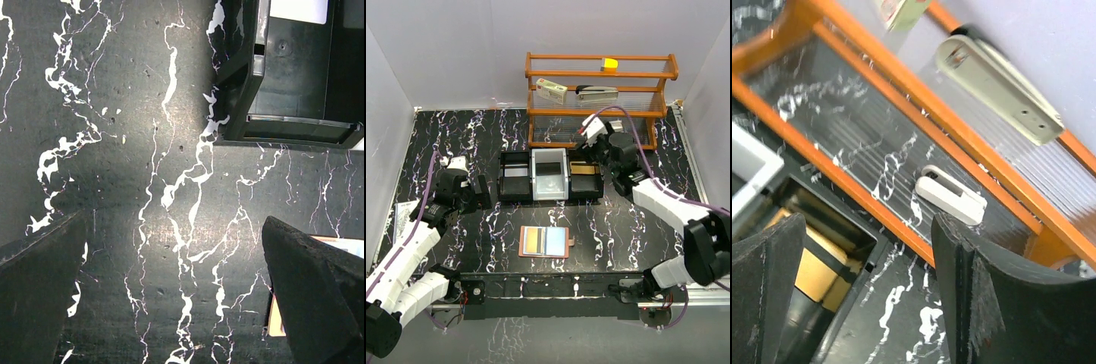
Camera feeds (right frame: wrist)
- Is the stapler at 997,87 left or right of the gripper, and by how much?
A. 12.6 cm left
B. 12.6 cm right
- B
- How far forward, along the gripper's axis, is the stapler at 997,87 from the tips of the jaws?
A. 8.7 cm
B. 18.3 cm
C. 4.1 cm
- B
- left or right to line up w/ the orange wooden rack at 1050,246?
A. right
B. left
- A
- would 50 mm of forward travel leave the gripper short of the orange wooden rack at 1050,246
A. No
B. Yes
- B
